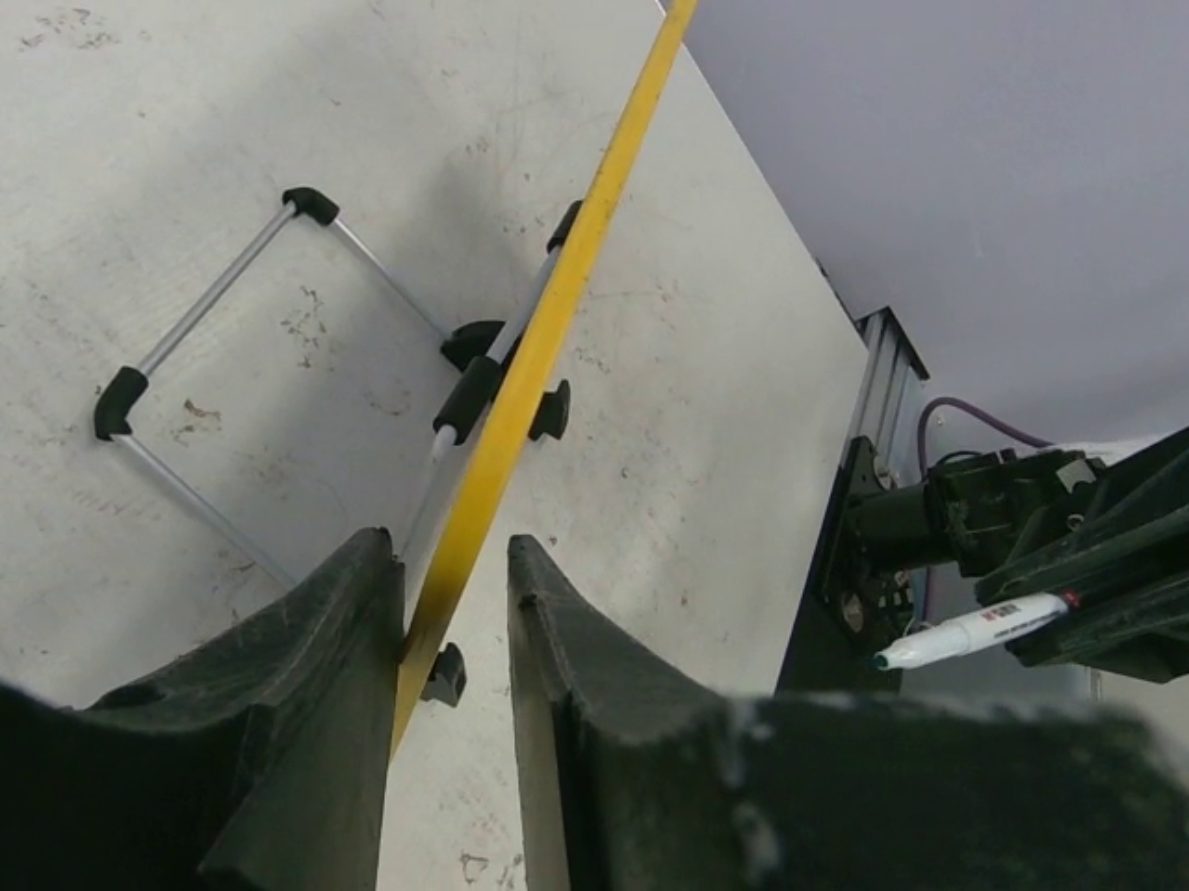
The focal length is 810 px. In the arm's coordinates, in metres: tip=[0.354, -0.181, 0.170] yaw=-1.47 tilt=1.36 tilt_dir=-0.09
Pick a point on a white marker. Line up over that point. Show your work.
White marker: at (993, 626)
Spot straight below the gripper: (141, 652)
Error right in the picture ≈ 0.165 m
Error up in the picture ≈ 0.001 m
Picture right, in the arm's axes = (cos(yaw), sin(yaw)) = (cos(-1.47), sin(-1.47)) = (0.101, -0.995)
Picture up, in the arm's axes = (-sin(yaw), cos(yaw)) = (0.995, 0.101)
Move = error right × picture right + error up × picture up = 0.165 × (0.101, -0.995) + 0.001 × (0.995, 0.101) = (0.018, -0.164) m
Goal = tip + move = (0.354, -0.181) + (0.018, -0.164) = (0.372, -0.345) m
Distance to move = √(0.018² + (-0.164)²) = 0.165 m
Lined up to begin with (within 0.02 m)? 0.165 ≥ 0.02, so no
